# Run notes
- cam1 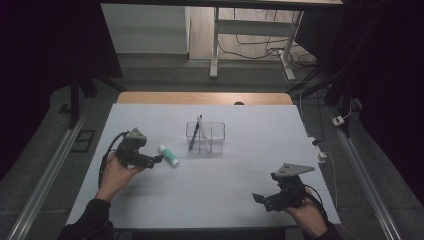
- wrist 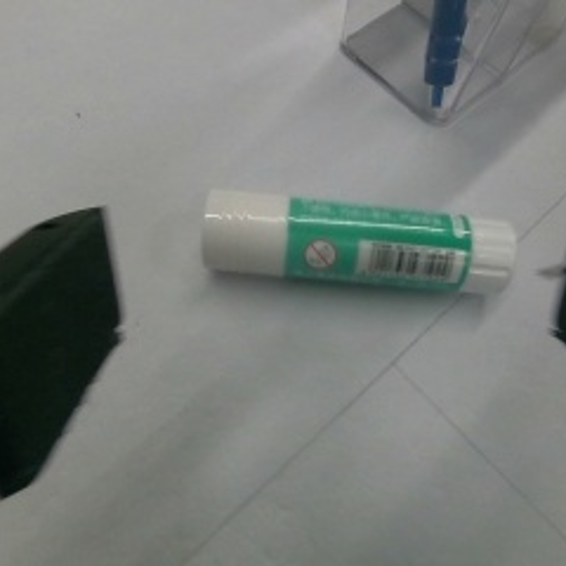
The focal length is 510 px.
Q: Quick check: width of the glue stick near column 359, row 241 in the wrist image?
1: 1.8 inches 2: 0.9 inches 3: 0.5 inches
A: 2: 0.9 inches
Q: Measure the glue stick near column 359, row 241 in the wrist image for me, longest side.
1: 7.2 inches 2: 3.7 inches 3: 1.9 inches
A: 2: 3.7 inches
